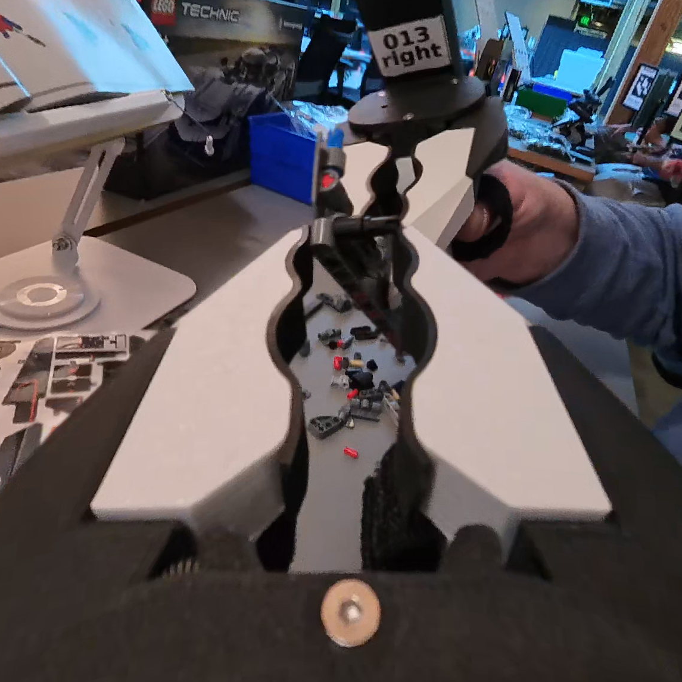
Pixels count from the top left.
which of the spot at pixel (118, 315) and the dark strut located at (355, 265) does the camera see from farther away spot at pixel (118, 315)
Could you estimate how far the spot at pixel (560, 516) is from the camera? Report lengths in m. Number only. 0.065
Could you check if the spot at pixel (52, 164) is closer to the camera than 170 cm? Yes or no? Yes.
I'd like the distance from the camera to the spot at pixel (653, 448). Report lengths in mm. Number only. 72
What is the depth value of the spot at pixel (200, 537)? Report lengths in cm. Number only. 6.7
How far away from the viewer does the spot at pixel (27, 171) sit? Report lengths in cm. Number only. 79.7
